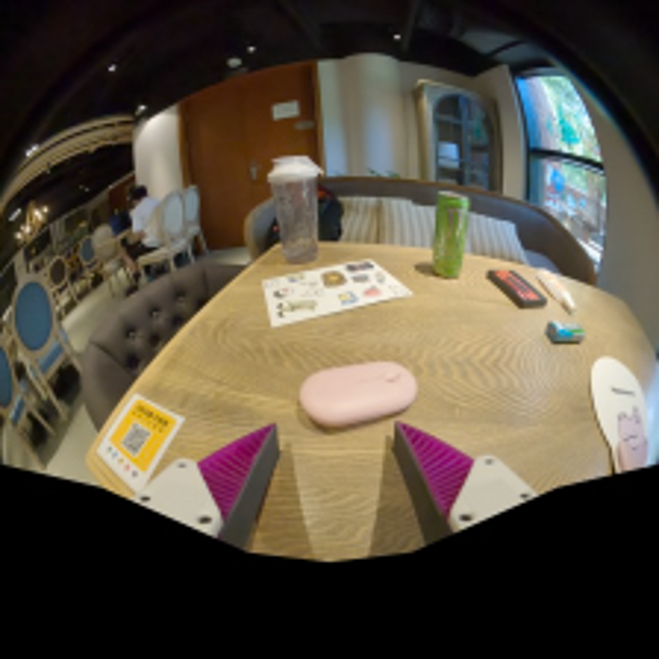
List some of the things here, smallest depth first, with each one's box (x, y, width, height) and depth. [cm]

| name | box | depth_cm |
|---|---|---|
| yellow QR code card | [97, 394, 88, 97] | 20.3 |
| pink oval case | [300, 362, 118, 65] | 21.6 |
| green can | [432, 191, 39, 88] | 36.3 |
| clear plastic cup | [268, 156, 53, 109] | 40.3 |
| white sticker sheet | [262, 259, 150, 68] | 40.5 |
| gray tufted armchair | [82, 262, 162, 168] | 55.5 |
| striped cushion | [465, 212, 65, 53] | 101.5 |
| striped cushion | [380, 197, 55, 50] | 108.7 |
| striped cushion | [338, 197, 42, 47] | 126.7 |
| blue white chair | [138, 191, 56, 83] | 206.7 |
| blue white chair | [182, 185, 27, 68] | 231.7 |

